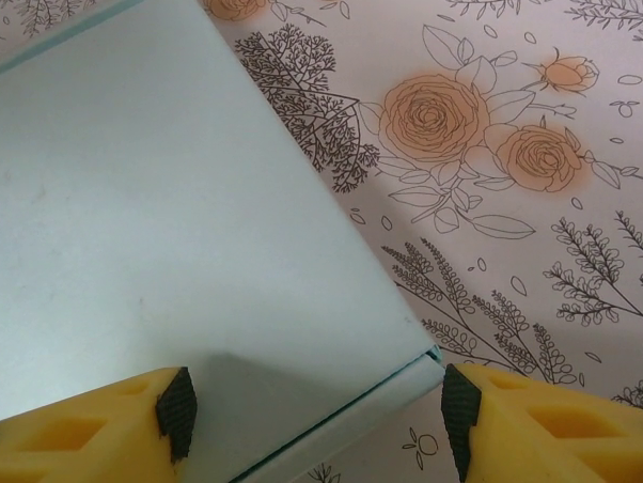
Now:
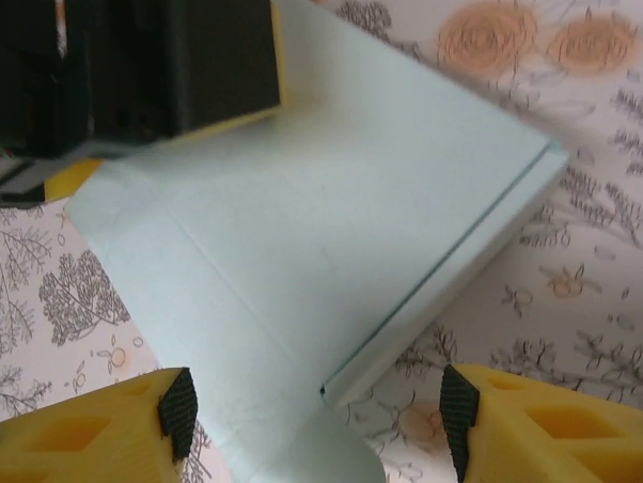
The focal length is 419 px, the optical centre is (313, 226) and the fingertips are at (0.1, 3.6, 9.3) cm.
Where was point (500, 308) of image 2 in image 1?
[400, 455]
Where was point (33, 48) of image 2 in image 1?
out of view
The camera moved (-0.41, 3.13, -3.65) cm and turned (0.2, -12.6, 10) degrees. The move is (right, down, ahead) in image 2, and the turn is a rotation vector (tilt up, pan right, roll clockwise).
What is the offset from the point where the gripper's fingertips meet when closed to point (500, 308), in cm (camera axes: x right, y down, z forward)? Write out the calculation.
In image 1: (400, 455)
Lens distortion: small
With the camera's turn undone = (400, 455) rotated by (-0.2, 12.6, -10) degrees = (546, 448)
Disparity in y = 448 − 308 = 140 px
Pixels from centre = 448 − 226 = 222 px
Depth = (focal length × move down − pixels from centre × move ahead) / disparity = (419 × 3.13 − 222 × (-3.65)) / 140 = (1311.47 − (-810.3)) / 140 = 2121.77 / 140 = 15.2 cm
Right of the camera = (x − centre x) × depth / focal length = (500 − 313) × 15.2 / 419 = 6.8 cm
Down from the camera = (y − centre y) × depth / focal length = (308 − 226) × 15.2 / 419 = 3.0 cm
From the fingertips = (right, down, depth) − fingertips = (6.8, 3.0, 15.2) − (0.1, 3.6, 9.3) = (6.7, -0.6, 5.9) cm
Between the fingers? no
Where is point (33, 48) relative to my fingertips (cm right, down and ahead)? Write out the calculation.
In image 1: out of view, so can't triangulate
Depth by eye ≈ 9.7 cm
Right of the camera ≈ -6.6 cm
Down from the camera ≈ -4.2 cm
From the fingertips = (right, down, depth) − fingertips = (-6.6, -4.2, 9.7) − (0.1, 3.6, 9.3) = (-6.7, -7.8, 0.4) cm
Between the fingers? no
